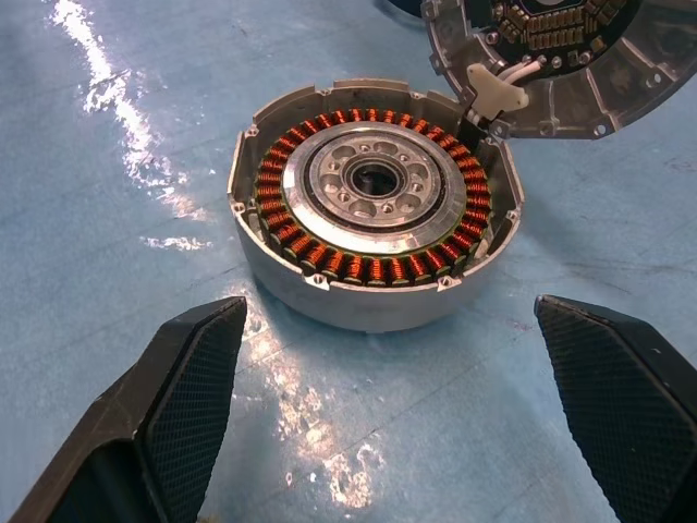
Prompt: Please compute the straight-line distance between the housing at <376, 208> and the lid at <566, 56>. (in centimetres)
Response: 7.2

Prompt: Please compute the straight-line distance between point <465, 251> and point <205, 295>. (in centimetres)
Response: 9.0

Prompt: Please compute the straight-line distance between point <361, 368> and point <246, 361>. (in centimetres)
Response: 3.7

Prompt: Please compute the straight-line distance between point <647, 410> and point <588, 410>. (in centimetres)
Response: 1.7

Prompt: What's the depth to the lid at <566, 56>, in centimetres?
Response: 12.6

Prompt: How far away does the housing at <376, 208> sit from the point where this was shot, in centimetres?
Response: 13.7

Prompt: is point <361, 368> nearer to camera compared to point <588, 410>
Return a boolean.
Response: false

Prompt: Farther one, point <539, 229> or point <465, 251>?
Response: point <539, 229>

